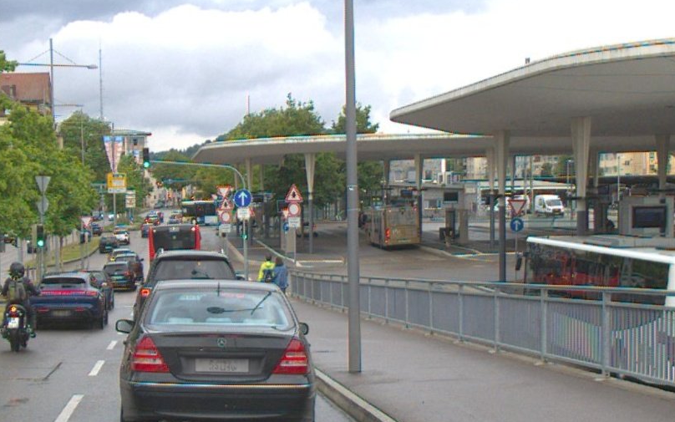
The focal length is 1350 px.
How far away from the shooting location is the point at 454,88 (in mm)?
49266

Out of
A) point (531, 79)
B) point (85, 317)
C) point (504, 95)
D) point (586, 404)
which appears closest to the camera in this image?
point (586, 404)

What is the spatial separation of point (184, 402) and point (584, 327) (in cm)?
717

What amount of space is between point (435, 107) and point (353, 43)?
3472cm

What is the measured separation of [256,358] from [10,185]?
40766mm

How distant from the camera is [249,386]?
10.7 metres

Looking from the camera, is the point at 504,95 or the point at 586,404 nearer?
the point at 586,404

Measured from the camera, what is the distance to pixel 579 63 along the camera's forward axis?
115 feet

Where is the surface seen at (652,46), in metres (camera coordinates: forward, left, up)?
(33.10, -7.44, 3.72)

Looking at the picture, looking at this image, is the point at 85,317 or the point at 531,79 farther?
the point at 531,79

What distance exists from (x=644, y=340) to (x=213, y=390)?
5.70 m

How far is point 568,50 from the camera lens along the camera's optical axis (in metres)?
36.1

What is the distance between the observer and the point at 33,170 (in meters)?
49.7

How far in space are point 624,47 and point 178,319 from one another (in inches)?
965

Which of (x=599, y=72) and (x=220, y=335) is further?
(x=599, y=72)

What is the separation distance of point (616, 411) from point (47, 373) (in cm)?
976

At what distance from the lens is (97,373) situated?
19291 mm

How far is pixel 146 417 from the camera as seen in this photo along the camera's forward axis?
35.2ft

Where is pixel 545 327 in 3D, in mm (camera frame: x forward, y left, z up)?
(18072, -2729, -1476)

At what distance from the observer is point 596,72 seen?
35650 millimetres

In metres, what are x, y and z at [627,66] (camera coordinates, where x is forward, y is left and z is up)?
(34.42, -7.15, 3.41)

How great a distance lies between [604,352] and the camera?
15.8 meters

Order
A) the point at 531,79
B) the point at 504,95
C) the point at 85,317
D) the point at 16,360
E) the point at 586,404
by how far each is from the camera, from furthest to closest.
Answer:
the point at 504,95 → the point at 531,79 → the point at 85,317 → the point at 16,360 → the point at 586,404
